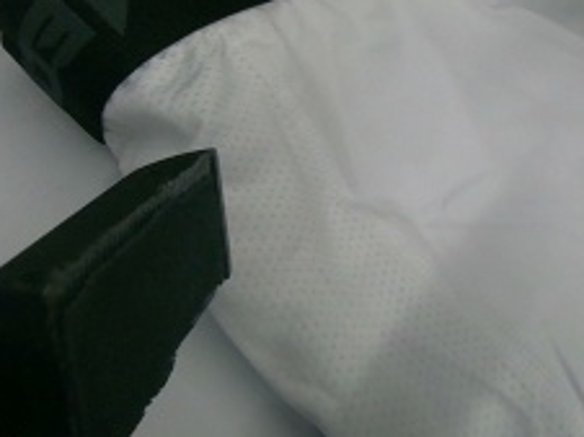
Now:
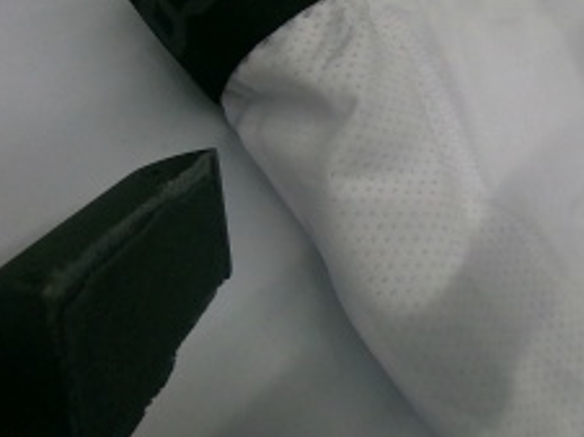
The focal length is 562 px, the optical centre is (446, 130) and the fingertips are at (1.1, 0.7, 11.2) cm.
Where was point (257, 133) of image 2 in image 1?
[132, 164]
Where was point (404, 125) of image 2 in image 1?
[254, 141]
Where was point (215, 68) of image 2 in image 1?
[88, 111]
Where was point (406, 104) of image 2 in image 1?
[258, 124]
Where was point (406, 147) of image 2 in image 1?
[257, 160]
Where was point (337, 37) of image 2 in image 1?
[188, 72]
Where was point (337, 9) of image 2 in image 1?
[190, 48]
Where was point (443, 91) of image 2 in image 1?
[302, 111]
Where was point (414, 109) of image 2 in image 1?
[267, 128]
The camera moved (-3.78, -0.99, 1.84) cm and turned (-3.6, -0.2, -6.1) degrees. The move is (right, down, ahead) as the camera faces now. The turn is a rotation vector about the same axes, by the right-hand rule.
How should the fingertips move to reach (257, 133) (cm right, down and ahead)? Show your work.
In image 1: (132, 164)
Lens distortion: small
Corrected for the turn = (132, 164) rotated by (3.6, 0.2, 6.1) degrees = (135, 95)
Disparity in x = 135 - 257 = -122 px
Pixels from centre = 135 - 446 = -311 px
Depth = (focal length * move right - pixels from centre * move ahead) / disparity = (562 * (-3.78) - (-311) * 1.84) / (-122) = (-2124.36 - (-572.24)) / (-122) = -1552.12 / (-122) = 12.7 cm
Right of the camera = (x - centre x) * depth / focal length = (257 - 446) * 12.7 / 562 = -4.3 cm
Down from the camera = (y - centre y) * depth / focal length = (133 - 130) * 12.7 / 562 = 0.1 cm
From the fingertips = (right, down, depth) - fingertips = (-4.3, 0.1, 12.7) - (1.1, 0.7, 11.2) = (-5.4, -0.6, 1.5) cm
Between the fingers? no
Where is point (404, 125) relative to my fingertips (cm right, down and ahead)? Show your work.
In image 1: (254, 141)
Lens distortion: small
Corrected for the turn = (254, 141) rotated by (3.6, 0.2, 6.1) degrees = (258, 85)
Disparity in x = 258 - 404 = -146 px
Pixels from centre = 258 - 446 = -188 px
Depth = (focal length * move right - pixels from centre * move ahead) / disparity = (562 * (-3.78) - (-188) * 1.84) / (-146) = (-2124.36 - (-345.92)) / (-146) = -1778.44 / (-146) = 12.2 cm
Right of the camera = (x - centre x) * depth / focal length = (404 - 446) * 12.2 / 562 = -0.9 cm
Down from the camera = (y - centre y) * depth / focal length = (125 - 130) * 12.2 / 562 = -0.1 cm
From the fingertips = (right, down, depth) - fingertips = (-0.9, -0.1, 12.2) - (1.1, 0.7, 11.2) = (-2.0, -0.8, 1.0) cm
Between the fingers? maybe
